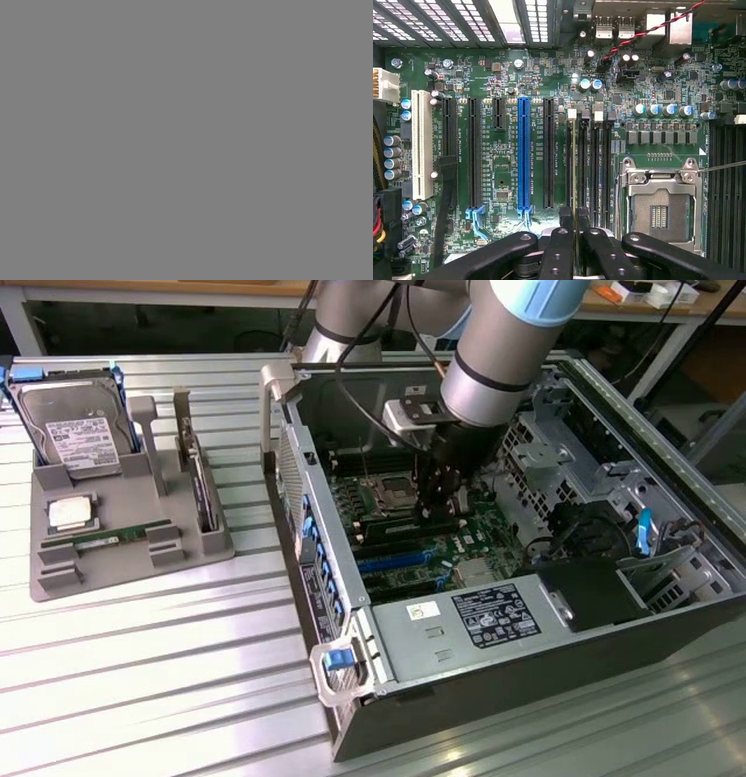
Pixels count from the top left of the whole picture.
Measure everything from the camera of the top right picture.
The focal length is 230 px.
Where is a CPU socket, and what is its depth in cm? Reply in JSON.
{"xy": [658, 213], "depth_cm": 19.9}
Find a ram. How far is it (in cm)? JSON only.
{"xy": [574, 169], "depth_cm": 18.4}
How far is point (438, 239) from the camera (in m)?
0.189
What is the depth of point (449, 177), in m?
0.173
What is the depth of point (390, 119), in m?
0.190
